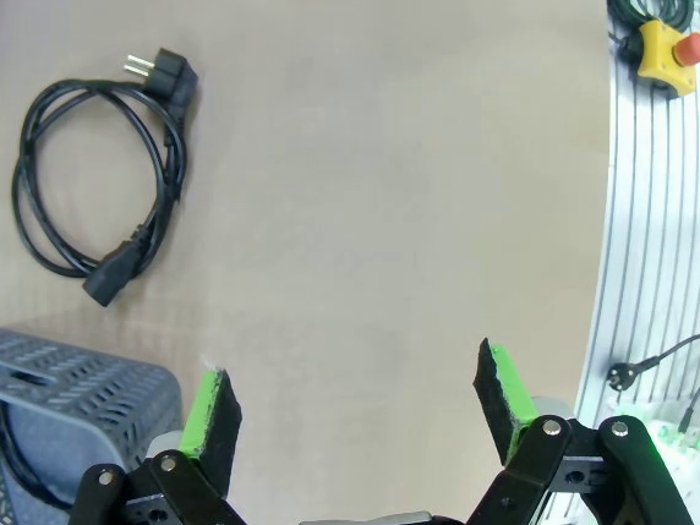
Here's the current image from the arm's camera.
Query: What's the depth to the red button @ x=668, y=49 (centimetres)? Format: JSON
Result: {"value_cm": 39.1}
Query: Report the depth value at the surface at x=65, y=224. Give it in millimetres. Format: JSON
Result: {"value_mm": 295}
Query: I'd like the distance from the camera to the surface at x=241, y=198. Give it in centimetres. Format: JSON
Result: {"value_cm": 30.0}
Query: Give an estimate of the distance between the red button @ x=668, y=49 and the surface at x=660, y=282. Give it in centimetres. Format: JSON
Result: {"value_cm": 29.3}
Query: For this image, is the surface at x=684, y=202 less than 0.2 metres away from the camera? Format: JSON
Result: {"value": false}
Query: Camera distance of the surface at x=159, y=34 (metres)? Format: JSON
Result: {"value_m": 0.287}
